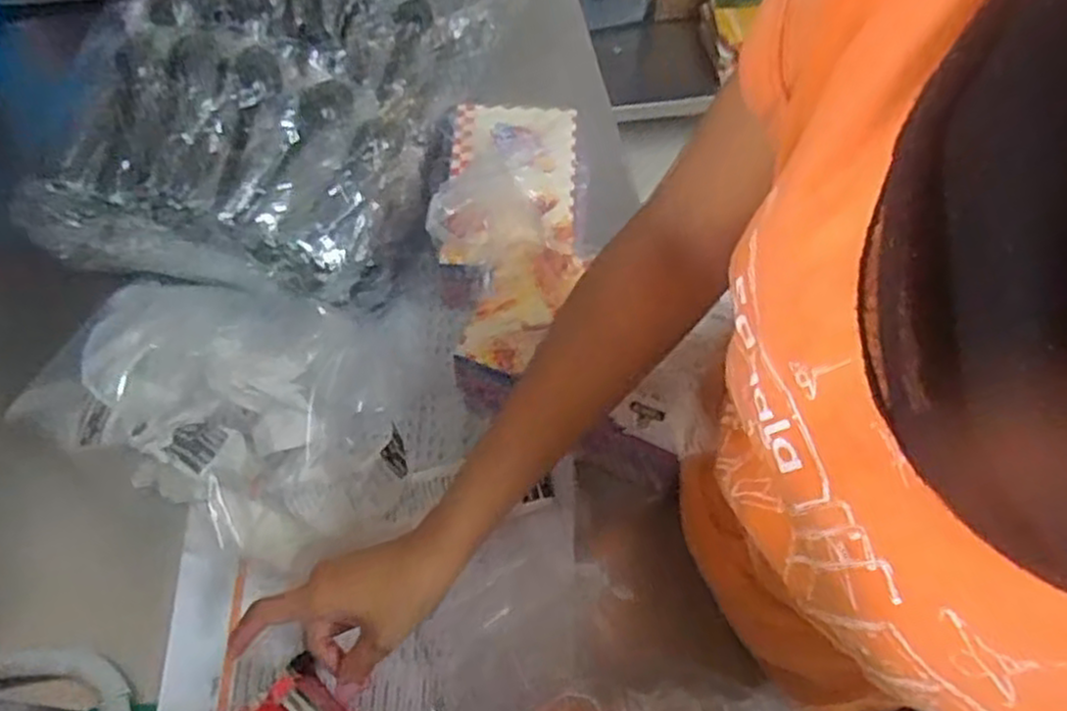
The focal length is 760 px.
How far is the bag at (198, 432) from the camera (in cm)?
57.3
